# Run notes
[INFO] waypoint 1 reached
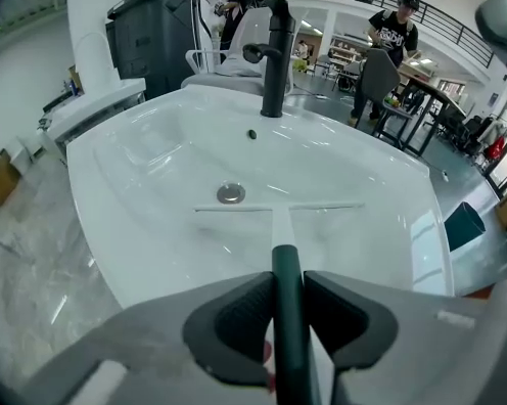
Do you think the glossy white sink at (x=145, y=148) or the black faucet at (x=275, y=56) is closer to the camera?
The black faucet
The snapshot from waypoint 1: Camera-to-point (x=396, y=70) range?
0.544 m
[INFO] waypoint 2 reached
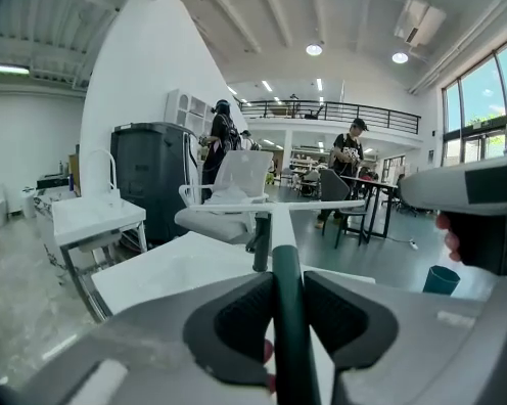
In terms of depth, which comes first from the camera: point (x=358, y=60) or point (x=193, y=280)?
Point (x=193, y=280)
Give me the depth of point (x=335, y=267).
1.161 m
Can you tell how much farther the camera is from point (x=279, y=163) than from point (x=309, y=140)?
1.242 m
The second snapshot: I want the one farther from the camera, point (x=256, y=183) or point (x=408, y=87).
Point (x=408, y=87)
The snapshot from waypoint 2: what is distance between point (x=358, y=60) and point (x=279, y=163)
5.233 m
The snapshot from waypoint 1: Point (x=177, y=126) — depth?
0.353 m
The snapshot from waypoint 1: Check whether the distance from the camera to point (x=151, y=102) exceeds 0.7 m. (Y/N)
N
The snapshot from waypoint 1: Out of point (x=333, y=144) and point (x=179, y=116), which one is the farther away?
Point (x=179, y=116)
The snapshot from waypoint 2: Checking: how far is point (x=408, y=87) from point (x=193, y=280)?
7.473 m
